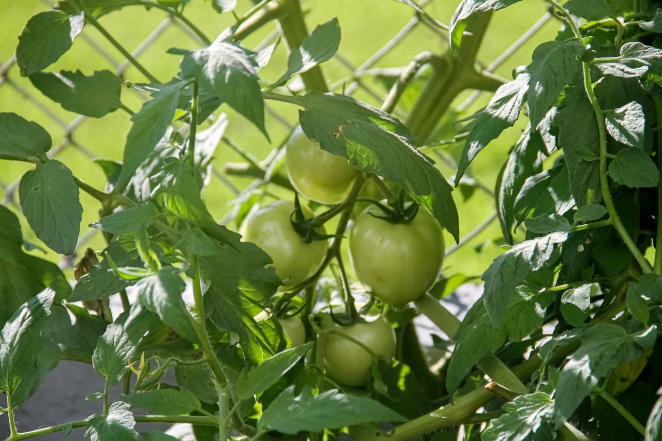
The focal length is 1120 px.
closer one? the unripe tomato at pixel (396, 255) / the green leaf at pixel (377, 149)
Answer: The green leaf is closer.
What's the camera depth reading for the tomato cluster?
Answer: I'd estimate 75.1 cm.
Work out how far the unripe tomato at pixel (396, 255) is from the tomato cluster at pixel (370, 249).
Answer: approx 1.9 cm
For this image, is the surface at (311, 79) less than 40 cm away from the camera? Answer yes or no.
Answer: no
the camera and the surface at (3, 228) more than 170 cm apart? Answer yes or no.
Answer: no
